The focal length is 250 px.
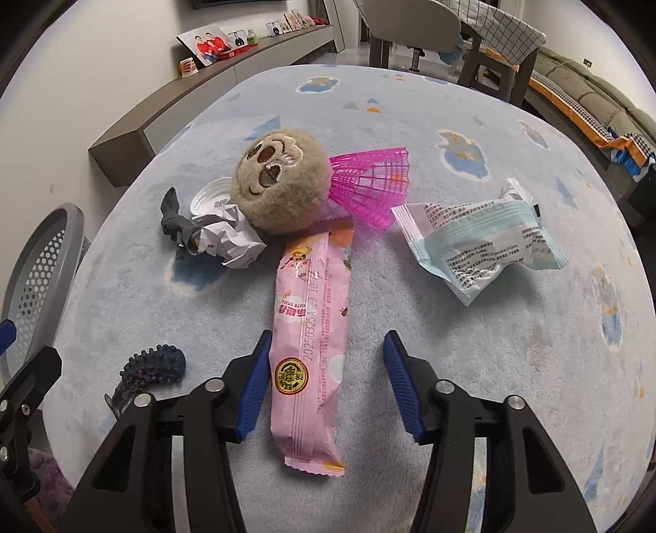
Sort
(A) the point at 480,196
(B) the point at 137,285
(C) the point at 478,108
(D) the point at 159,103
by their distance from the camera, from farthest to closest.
(D) the point at 159,103, (C) the point at 478,108, (A) the point at 480,196, (B) the point at 137,285

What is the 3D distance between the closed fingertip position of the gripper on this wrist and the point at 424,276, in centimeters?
6.8

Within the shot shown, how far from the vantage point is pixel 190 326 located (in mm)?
129

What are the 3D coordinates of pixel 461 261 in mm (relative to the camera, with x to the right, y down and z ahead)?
(71, -10, 122)

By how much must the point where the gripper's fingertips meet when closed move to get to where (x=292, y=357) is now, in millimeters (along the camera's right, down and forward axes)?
(-16, -5, -31)

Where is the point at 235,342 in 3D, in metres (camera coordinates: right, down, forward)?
(-0.050, 0.034, 0.125)

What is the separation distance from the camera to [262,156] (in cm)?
12.9

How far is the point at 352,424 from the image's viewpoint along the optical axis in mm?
105

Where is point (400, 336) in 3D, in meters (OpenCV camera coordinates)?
(0.037, 0.029, 0.125)

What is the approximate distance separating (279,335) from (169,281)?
0.10 meters

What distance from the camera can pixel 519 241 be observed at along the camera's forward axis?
109 mm

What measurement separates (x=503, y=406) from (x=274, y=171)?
147mm

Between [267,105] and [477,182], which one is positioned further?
[267,105]

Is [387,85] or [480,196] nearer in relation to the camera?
[480,196]

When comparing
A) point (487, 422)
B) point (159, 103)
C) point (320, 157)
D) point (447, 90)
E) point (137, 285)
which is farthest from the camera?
point (159, 103)

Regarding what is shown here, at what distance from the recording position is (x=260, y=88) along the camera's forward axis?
29.6 cm

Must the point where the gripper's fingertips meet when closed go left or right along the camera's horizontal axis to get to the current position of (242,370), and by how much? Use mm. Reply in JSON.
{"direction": "left", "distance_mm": 34}

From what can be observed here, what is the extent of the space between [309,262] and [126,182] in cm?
88.2

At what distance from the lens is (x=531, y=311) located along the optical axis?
0.415 feet

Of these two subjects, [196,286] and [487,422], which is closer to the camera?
[487,422]

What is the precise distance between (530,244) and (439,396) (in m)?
0.10

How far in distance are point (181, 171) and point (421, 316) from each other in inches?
9.59

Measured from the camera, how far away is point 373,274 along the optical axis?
0.468 ft

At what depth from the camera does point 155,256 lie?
0.15 m

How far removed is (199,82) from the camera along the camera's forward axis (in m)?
0.56

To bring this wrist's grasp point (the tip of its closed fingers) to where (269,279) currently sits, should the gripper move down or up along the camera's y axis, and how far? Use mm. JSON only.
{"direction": "up", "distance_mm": 37}

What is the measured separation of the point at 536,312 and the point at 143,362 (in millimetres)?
244
